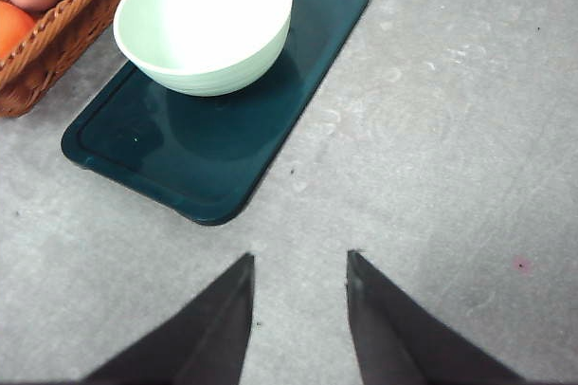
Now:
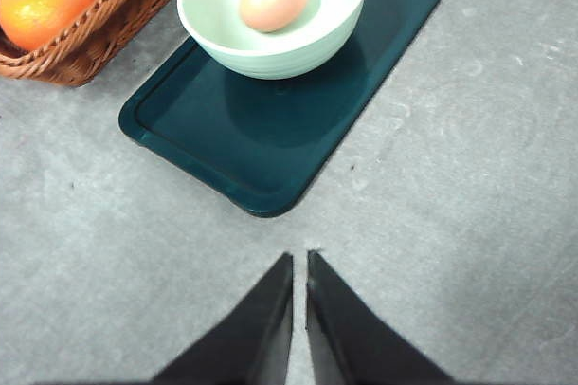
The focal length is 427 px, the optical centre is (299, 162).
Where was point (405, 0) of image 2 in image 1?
[329, 18]
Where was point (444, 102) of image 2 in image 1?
[370, 107]
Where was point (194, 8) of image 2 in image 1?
[131, 33]
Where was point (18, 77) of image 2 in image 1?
out of view
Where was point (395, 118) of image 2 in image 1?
[328, 123]
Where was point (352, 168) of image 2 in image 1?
[291, 172]
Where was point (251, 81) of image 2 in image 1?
[191, 98]
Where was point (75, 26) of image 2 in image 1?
[11, 56]
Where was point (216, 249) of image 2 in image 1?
[167, 261]
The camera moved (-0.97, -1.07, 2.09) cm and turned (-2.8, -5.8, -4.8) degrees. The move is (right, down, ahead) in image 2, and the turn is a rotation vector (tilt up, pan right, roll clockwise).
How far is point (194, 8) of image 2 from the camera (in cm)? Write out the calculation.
In image 1: (131, 33)
Lens distortion: small
With the camera's turn undone = (131, 33) rotated by (2.8, 5.8, 4.8) degrees = (189, 3)
Parallax in x = 189 - 194 = -5 px, too small to triangulate
Depth ~ 30.6 cm
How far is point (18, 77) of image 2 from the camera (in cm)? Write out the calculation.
In image 1: out of view, so can't triangulate
Depth ~ 30.1 cm
